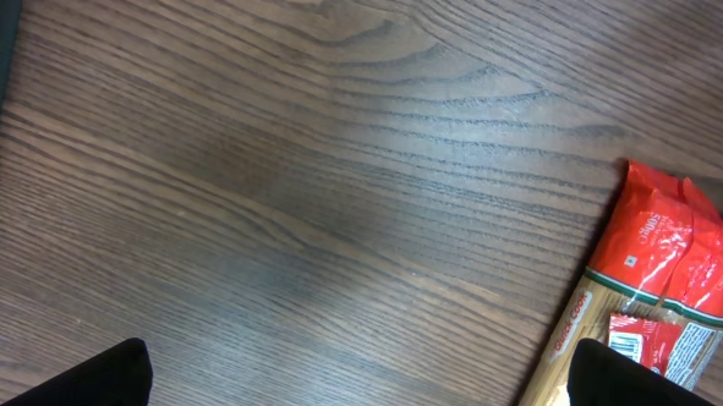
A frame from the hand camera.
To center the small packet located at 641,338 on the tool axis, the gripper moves 6.2 inches to the right and 3.1 inches down.
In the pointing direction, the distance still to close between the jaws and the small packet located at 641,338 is 3.7 inches.
